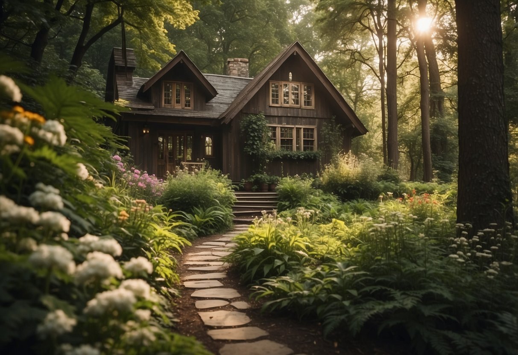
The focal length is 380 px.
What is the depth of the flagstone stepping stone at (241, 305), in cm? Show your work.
Opposite edges: (231, 305), (250, 305)
Actual size ~ 20.4 cm
Apparent size = 250 - 231 = 19 px
Distance = focal length * actual size / apparent size = 380 * 20.4 / 19 = 408.0 cm
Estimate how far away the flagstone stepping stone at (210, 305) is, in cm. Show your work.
Opposite edges: (194, 305), (229, 302)
Actual size ~ 36.8 cm
Apparent size = sqrt((229 - 194)**2 + (305 - 302)**2) = 35 px
Distance = focal length * actual size / apparent size = 380 * 36.8 / 35 = 399.5 cm
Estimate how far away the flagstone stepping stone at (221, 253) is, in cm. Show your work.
Opposite edges: (211, 253), (230, 253)
Actual size ~ 32.7 cm
Apparent size = 230 - 211 = 19 px
Distance = focal length * actual size / apparent size = 380 * 32.7 / 19 = 654.0 cm
